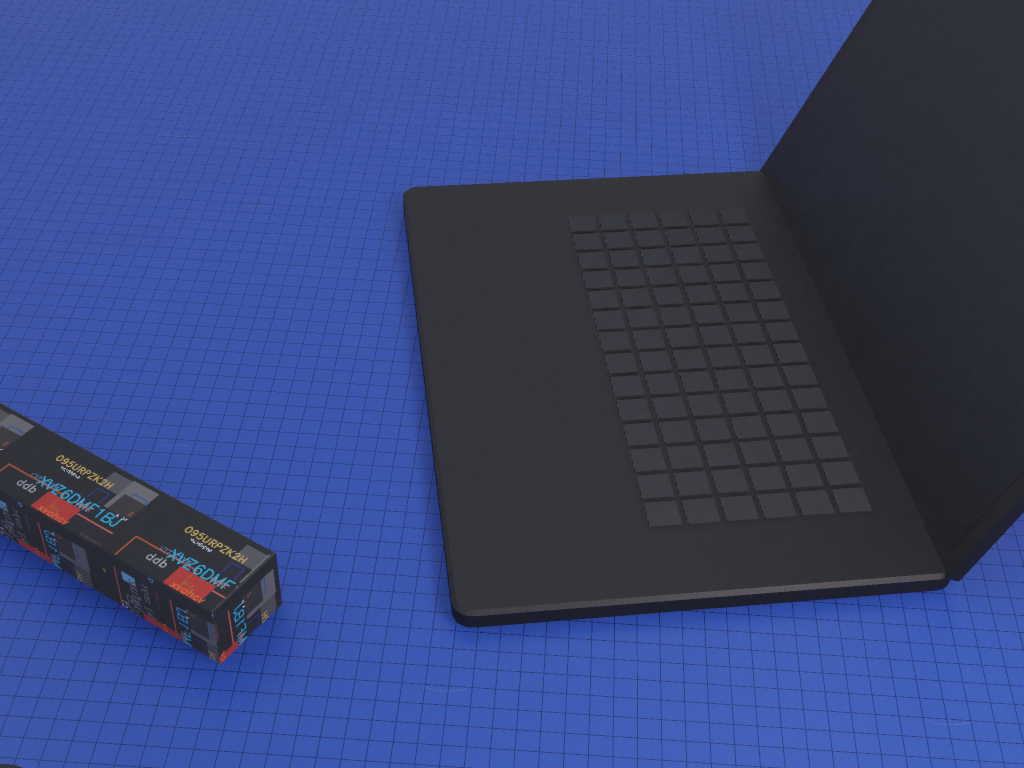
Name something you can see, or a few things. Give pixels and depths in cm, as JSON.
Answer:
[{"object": "laptop", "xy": [743, 350], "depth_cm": 81.1}]

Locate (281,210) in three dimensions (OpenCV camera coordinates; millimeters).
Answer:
(-145, -109, 924)

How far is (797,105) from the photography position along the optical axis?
1.039 m

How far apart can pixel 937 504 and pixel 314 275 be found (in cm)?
38.3

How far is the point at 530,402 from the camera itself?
77.5 centimetres

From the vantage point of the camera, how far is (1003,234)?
71.6 cm

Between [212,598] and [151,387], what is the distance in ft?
0.634

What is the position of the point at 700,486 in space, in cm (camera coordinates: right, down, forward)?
(9.4, 5.1, 72.9)

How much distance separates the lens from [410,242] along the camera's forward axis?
88.3cm

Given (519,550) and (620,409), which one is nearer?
(519,550)

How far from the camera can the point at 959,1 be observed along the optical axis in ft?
2.622

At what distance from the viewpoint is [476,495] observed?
72.2 cm

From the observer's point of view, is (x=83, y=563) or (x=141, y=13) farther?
(x=141, y=13)

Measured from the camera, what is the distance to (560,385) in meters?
0.786

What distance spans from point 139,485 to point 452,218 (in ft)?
0.967

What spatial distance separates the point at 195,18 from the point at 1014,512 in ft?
2.393

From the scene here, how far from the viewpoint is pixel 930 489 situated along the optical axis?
2.351ft

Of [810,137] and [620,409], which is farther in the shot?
[810,137]
